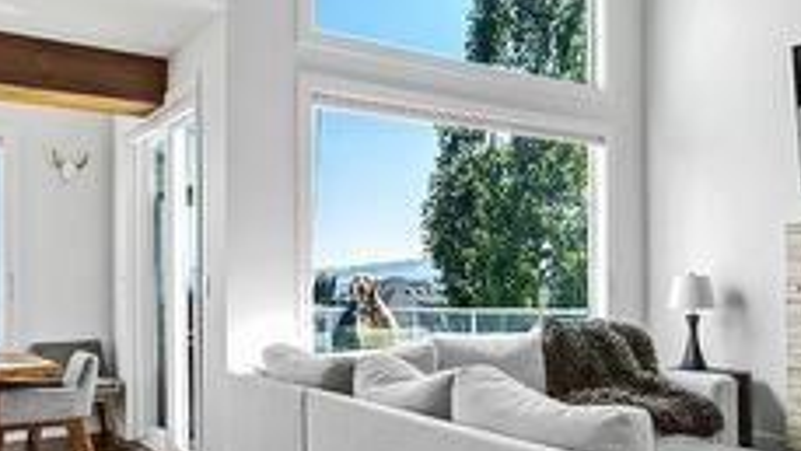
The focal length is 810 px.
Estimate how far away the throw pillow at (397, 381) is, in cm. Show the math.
Opposite edges: (353, 371), (451, 395)
Physical size ≈ 34.7 cm
Size in the image = √((451 - 353)² + (395 - 371)²) = 101 px
Depth = focal length · physical size / size in the image = 810 · 34.7 / 101 = 278.3 cm
